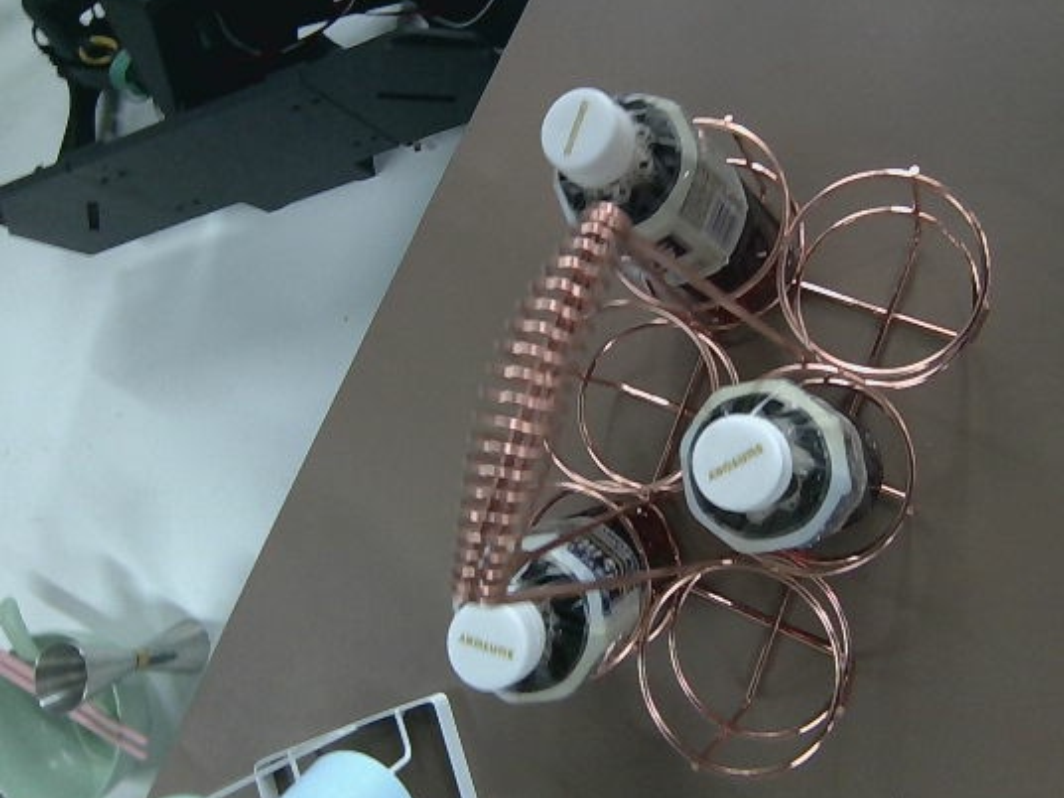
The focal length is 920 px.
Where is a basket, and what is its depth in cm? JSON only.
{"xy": [882, 322], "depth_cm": 49.7}
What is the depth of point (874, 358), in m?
0.497
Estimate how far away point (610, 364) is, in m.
0.541
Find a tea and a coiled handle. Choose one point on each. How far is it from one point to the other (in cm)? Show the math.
Tea: pixel (765, 465), depth ≈ 30.2 cm
Coiled handle: pixel (532, 411), depth ≈ 33.8 cm
Gap across the image ≈ 8.1 cm
Depth gap = 33.8 − 30.2 = 3.6 cm
Straight-line distance = √(gap across the image² + depth gap²) = √(8.1² + 3.6²) = 8.9 cm
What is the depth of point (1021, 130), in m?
0.491
